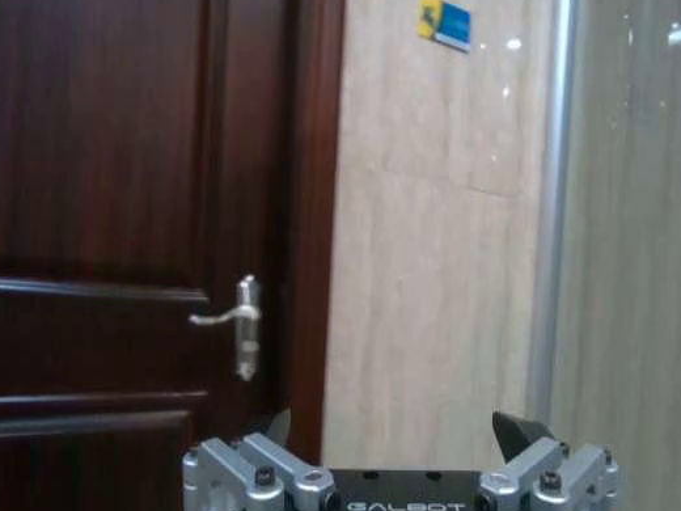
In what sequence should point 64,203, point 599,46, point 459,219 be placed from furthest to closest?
point 599,46
point 459,219
point 64,203

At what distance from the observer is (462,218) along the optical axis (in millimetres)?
865

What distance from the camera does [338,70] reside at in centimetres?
75.3

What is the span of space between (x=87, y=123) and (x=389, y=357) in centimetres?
59.6

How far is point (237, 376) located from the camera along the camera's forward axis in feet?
2.641

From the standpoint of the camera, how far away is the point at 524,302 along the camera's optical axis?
920mm

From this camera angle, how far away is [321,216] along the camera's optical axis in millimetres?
741

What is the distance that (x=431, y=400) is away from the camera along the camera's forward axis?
83.6cm

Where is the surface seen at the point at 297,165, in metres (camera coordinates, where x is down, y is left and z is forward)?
(-0.117, 0.072, 0.755)

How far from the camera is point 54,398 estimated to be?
71.1 cm

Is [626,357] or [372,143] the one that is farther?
[626,357]

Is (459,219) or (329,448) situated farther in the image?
(459,219)

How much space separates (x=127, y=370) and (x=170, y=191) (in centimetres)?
24.1

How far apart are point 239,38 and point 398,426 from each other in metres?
0.624

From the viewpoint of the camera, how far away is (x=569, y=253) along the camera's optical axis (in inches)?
37.56

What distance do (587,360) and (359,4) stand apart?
0.800m

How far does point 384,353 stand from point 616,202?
68.8cm

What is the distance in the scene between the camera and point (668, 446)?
1.085m

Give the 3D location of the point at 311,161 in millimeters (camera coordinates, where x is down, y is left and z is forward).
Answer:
(-120, 48, 741)

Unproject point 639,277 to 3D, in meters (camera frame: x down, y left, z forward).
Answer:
(0.041, -0.784, 1.049)

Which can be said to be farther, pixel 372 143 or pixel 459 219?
pixel 459 219

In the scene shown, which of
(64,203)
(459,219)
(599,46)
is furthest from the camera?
(599,46)

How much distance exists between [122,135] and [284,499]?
728 mm
